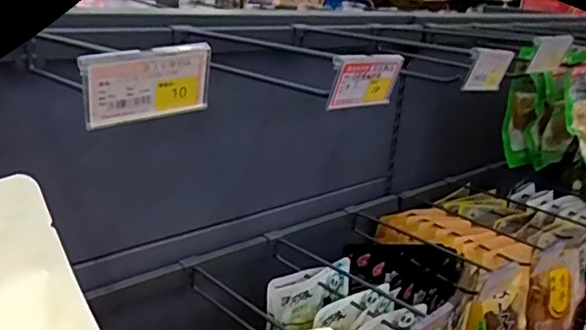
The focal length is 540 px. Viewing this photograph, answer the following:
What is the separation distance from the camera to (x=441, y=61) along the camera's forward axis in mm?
762

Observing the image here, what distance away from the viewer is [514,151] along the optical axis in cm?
97.4

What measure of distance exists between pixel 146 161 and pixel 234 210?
15.7cm

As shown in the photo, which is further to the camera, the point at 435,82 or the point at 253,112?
the point at 435,82

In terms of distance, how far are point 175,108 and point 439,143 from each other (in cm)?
83.1

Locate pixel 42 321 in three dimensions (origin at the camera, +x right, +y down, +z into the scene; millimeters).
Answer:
(-120, 74, 259)

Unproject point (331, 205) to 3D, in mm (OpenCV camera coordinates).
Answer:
(63, 67, 900)

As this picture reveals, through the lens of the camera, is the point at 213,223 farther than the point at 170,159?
Yes

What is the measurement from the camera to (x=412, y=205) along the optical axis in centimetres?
100.9

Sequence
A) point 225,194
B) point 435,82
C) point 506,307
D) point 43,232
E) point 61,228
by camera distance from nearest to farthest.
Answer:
point 43,232
point 61,228
point 225,194
point 435,82
point 506,307

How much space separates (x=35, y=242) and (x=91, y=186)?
0.401m

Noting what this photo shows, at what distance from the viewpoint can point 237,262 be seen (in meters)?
0.799

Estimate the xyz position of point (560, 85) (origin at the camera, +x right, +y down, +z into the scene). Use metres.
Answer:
(0.439, -0.131, 0.891)

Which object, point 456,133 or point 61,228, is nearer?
point 61,228

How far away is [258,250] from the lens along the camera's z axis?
0.822 m

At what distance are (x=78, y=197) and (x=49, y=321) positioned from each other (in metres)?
0.421

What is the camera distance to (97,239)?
0.689m

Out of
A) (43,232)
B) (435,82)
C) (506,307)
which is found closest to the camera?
(43,232)

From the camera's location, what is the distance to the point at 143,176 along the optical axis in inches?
27.17

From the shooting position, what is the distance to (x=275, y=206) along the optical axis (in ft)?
2.696

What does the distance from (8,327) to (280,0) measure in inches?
104.74

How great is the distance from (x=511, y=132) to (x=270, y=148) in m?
0.450

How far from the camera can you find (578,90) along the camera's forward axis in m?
0.900
